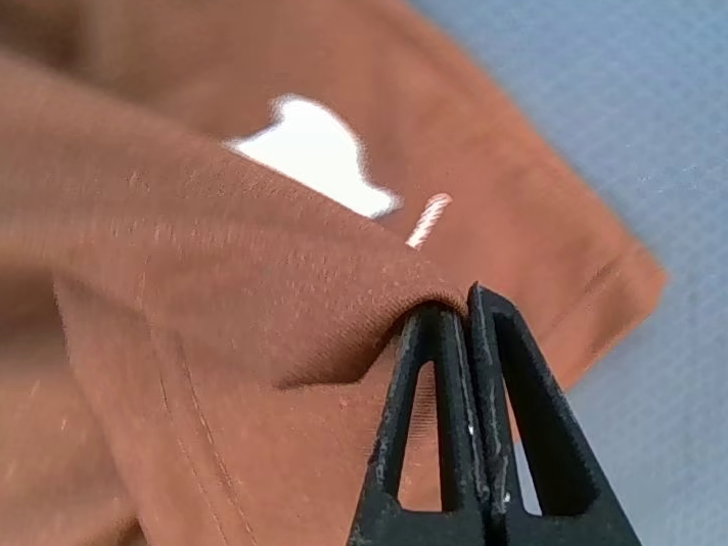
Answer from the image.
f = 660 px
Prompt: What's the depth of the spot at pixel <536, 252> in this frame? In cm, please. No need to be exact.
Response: 24 cm

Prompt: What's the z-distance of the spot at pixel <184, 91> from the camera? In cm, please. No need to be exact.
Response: 25 cm

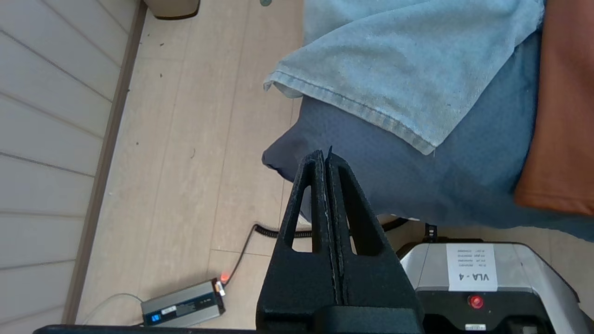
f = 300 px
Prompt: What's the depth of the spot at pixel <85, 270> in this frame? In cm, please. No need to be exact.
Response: 109 cm

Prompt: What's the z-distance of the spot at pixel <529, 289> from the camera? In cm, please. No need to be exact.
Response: 67 cm

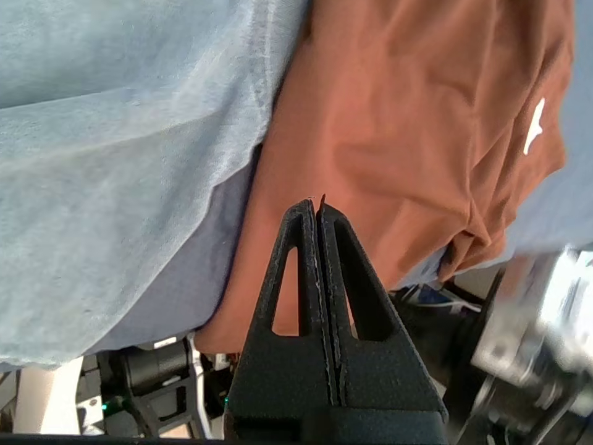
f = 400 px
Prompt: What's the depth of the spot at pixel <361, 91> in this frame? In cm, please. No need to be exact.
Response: 29 cm

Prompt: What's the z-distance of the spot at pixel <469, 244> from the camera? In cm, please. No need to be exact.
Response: 48 cm

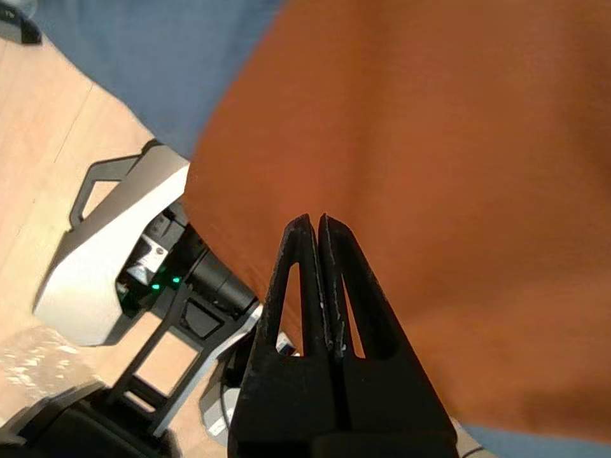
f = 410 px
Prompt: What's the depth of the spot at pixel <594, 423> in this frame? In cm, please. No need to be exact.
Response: 15 cm

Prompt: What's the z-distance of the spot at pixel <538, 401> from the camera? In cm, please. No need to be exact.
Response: 16 cm

